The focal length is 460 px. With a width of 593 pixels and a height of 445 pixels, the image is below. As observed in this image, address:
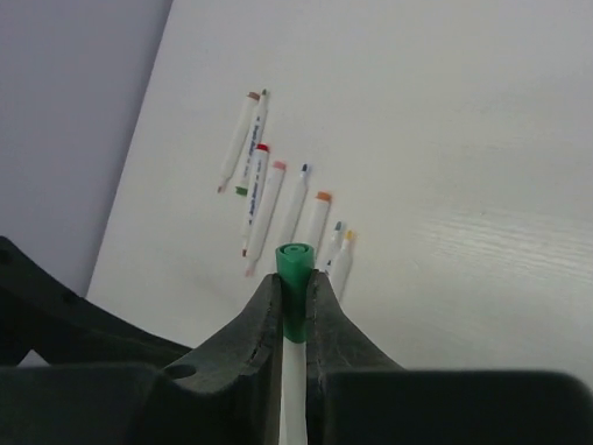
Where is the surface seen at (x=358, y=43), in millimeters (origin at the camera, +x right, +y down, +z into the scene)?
(54, -156, 401)

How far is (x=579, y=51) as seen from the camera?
10.45 inches

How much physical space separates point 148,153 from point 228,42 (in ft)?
0.640

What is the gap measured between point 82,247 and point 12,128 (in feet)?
0.622

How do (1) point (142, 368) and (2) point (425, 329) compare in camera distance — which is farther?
(2) point (425, 329)

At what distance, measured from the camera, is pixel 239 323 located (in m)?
0.101

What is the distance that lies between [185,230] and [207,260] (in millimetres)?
63

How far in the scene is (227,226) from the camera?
47.9 cm

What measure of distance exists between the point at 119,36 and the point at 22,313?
594 millimetres

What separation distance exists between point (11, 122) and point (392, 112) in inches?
20.32

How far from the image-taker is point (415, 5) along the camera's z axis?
36.3 cm

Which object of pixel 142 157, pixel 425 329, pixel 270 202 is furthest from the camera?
pixel 142 157

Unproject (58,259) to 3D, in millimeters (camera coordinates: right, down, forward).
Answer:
(-346, 54, 680)

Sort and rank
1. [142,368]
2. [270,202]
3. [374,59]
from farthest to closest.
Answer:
[270,202] > [374,59] > [142,368]

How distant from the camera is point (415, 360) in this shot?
301mm

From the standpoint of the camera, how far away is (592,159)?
0.817 feet

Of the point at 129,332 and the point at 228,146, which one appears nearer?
the point at 129,332

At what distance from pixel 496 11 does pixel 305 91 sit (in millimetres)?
183

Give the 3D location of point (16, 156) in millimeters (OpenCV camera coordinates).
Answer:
(-372, -88, 622)

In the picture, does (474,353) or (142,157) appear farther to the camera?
(142,157)

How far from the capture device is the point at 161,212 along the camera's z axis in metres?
0.586

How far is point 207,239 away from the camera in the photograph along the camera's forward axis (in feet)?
1.639

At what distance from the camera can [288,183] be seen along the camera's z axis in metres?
0.428
